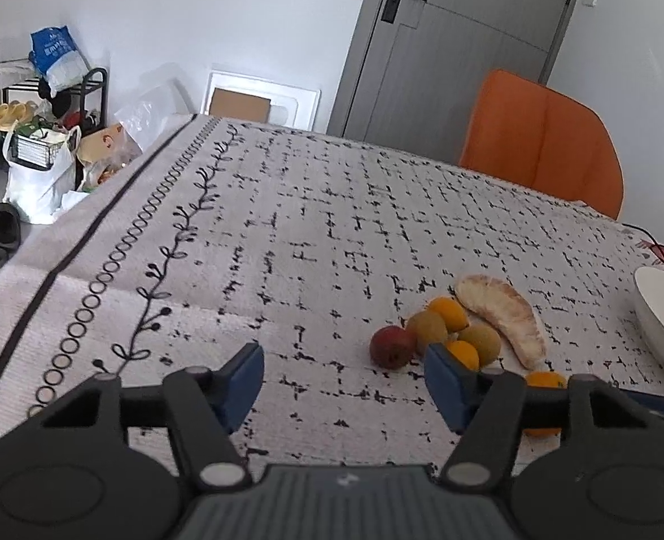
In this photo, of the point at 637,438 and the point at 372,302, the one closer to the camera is the point at 637,438.
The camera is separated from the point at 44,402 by 0.153 metres.
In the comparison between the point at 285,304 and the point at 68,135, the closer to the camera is the point at 285,304.
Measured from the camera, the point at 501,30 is 1.476 metres away.
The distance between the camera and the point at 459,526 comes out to 0.048 metres.
